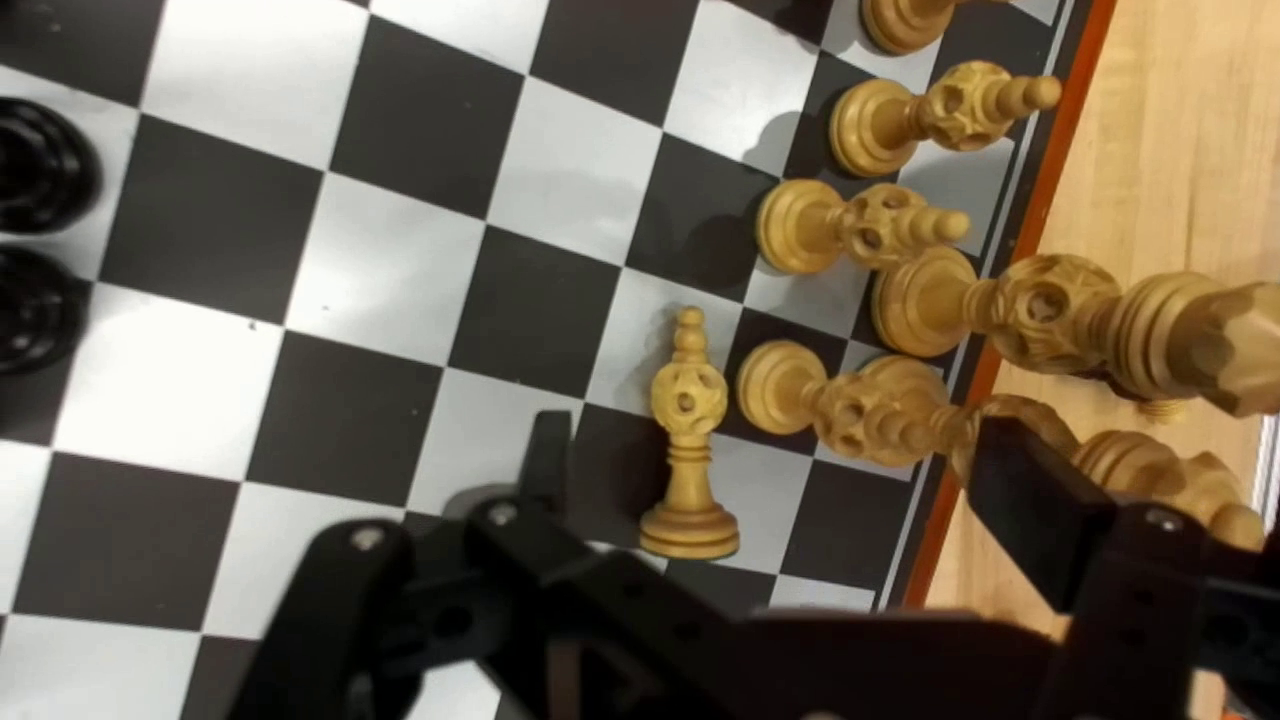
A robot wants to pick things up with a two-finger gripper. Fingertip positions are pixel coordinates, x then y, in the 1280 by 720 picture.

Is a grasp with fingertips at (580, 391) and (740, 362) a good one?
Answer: No

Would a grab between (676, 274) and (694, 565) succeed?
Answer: Yes

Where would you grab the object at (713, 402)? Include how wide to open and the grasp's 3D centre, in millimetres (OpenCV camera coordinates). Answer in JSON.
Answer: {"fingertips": [[678, 273], [682, 567]], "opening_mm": 87, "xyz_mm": [11, 19, 211]}

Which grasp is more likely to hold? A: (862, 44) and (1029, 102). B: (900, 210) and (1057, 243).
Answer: A

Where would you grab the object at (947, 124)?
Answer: [[918, 56], [975, 168]]

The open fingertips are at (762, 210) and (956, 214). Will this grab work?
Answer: Yes

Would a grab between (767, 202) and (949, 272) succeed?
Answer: Yes

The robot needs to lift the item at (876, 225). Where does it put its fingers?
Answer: [[796, 132], [929, 317]]

